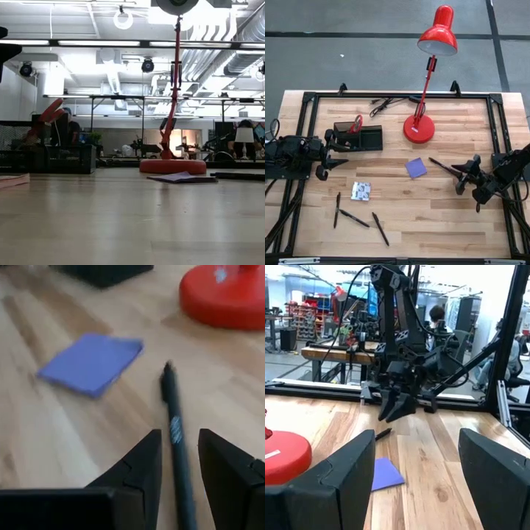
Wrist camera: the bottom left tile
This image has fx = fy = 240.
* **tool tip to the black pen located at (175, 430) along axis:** 4.2 cm.
